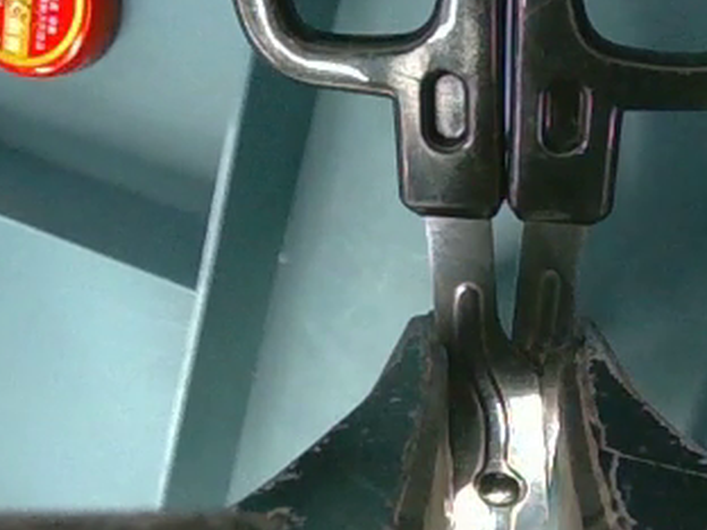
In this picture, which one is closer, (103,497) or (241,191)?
(241,191)

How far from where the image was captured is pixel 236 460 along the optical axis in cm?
18.4

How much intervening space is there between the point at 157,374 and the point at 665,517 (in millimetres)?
126

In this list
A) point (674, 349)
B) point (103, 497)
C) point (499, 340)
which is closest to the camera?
point (499, 340)

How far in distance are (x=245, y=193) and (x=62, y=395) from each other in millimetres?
65

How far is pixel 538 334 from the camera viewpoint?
0.122m

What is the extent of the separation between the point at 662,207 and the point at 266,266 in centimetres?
6.5

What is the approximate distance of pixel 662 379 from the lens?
0.149 meters

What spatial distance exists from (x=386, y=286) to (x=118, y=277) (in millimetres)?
50

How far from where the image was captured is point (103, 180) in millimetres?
179

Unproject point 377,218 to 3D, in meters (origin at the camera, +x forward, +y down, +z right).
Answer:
(0.161, -0.008, 0.004)

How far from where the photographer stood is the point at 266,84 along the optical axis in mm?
147

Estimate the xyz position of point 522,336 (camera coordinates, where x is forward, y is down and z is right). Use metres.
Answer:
(0.123, 0.009, 0.022)

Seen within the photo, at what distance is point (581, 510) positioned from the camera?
0.251 feet

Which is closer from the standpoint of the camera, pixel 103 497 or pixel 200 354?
pixel 200 354

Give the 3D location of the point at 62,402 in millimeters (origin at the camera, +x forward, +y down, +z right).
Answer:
(194, 25, -53)

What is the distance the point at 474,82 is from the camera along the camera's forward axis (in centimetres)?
11.0

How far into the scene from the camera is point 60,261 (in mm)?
186

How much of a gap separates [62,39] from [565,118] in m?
0.090

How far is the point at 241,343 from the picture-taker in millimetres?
169

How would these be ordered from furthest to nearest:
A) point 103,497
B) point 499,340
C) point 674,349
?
point 103,497
point 674,349
point 499,340

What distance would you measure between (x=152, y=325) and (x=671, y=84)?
108mm
